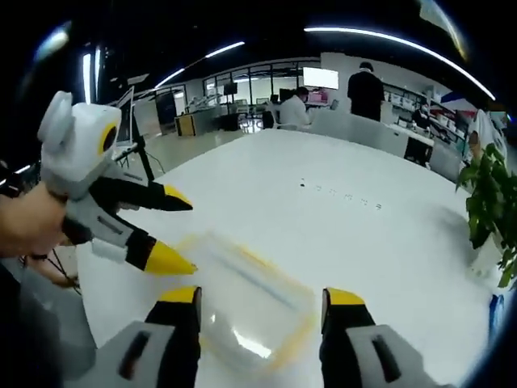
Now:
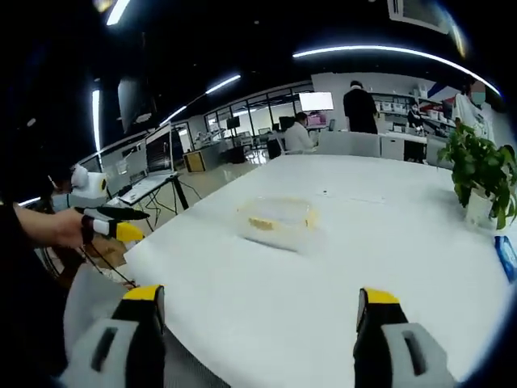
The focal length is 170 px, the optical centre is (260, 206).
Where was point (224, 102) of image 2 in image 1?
[224, 67]
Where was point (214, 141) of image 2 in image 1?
[209, 105]
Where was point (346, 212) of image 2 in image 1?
[322, 224]
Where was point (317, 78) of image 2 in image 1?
[326, 56]
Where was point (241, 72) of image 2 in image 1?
[245, 39]
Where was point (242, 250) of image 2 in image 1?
hidden
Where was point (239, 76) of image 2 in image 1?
[243, 42]
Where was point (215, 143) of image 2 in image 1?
[210, 108]
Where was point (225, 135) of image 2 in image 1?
[221, 101]
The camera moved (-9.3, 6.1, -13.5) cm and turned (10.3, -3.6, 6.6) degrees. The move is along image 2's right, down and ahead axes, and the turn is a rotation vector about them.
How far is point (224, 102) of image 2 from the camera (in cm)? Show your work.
Same point in image 1: (224, 67)
Lens distortion: too large to triangulate
Estimated depth: about 520.6 cm
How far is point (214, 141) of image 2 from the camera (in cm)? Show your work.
Same point in image 1: (209, 105)
Lens distortion: too large to triangulate
Estimated depth: about 514.5 cm
